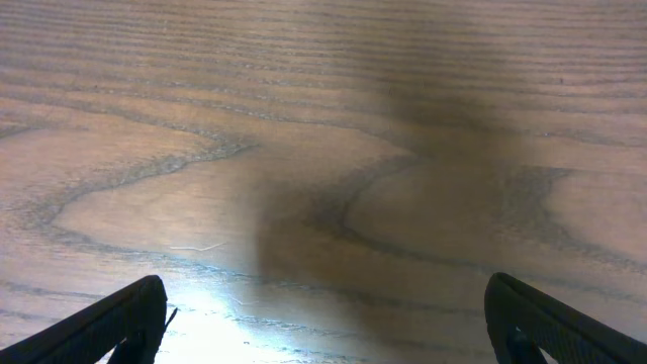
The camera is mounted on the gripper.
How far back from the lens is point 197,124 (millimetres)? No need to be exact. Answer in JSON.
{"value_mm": 166}
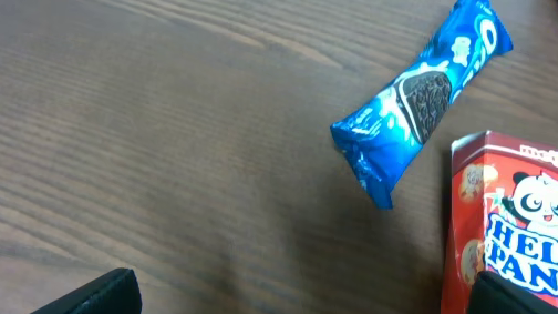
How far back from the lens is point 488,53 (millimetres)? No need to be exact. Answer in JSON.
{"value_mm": 232}
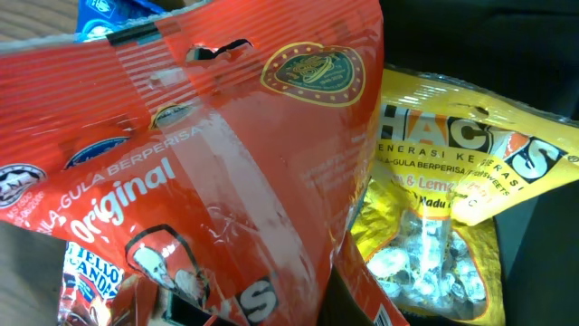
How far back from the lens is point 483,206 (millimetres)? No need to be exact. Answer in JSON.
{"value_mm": 149}
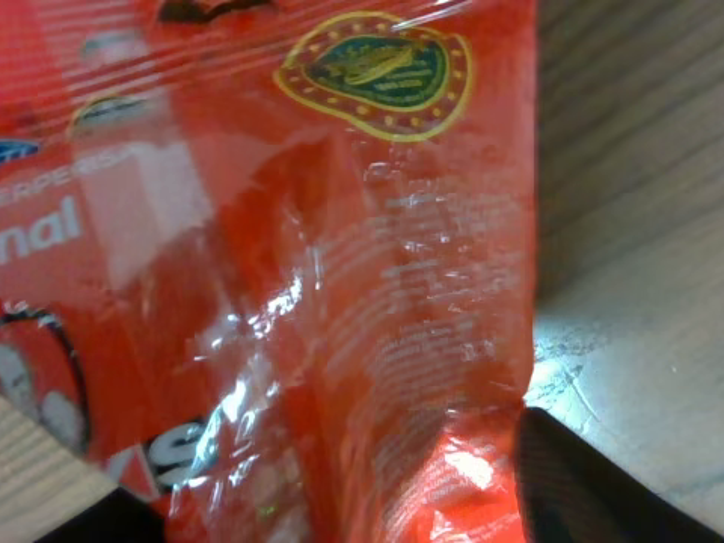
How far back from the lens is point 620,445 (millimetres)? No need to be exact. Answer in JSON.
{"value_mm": 120}
